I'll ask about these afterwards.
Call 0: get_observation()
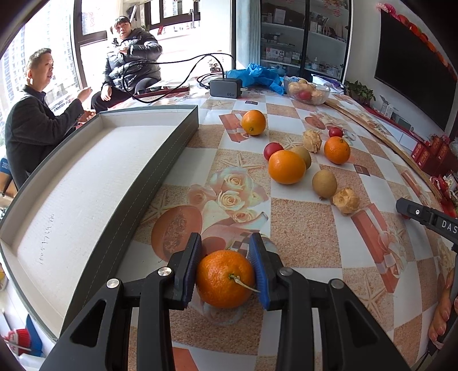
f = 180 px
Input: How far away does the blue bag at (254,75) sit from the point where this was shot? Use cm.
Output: 37.1 centimetres
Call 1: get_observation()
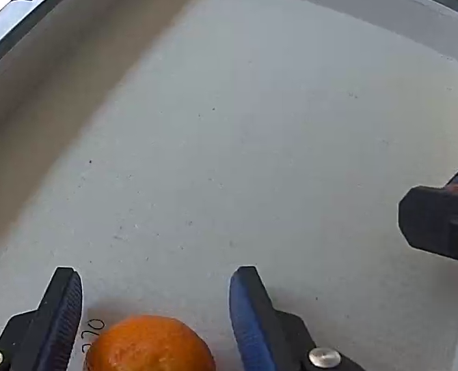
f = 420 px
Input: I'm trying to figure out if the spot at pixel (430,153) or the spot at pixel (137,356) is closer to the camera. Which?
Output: The spot at pixel (137,356)
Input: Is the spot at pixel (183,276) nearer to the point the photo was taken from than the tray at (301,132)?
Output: Yes
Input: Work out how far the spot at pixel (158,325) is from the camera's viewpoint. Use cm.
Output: 10.3 centimetres
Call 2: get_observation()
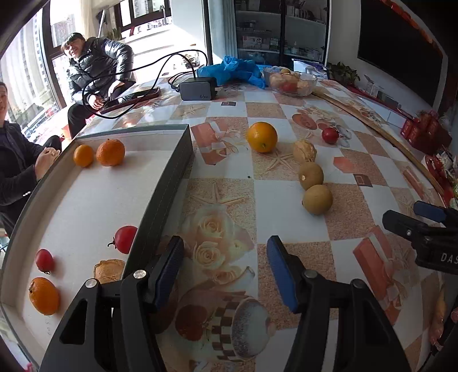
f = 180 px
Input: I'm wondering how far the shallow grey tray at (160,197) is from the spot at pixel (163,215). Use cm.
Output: 1.7 centimetres
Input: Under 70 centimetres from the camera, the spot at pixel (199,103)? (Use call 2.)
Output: Yes
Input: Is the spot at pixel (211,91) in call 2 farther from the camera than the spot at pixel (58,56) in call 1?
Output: Yes
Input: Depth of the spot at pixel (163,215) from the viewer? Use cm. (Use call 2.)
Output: 13.5 centimetres
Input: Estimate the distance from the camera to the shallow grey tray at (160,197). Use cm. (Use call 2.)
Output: 12.6 centimetres
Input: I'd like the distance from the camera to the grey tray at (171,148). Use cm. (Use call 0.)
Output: 17.2 centimetres
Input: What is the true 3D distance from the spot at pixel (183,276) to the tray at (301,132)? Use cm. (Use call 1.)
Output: 7.7 centimetres
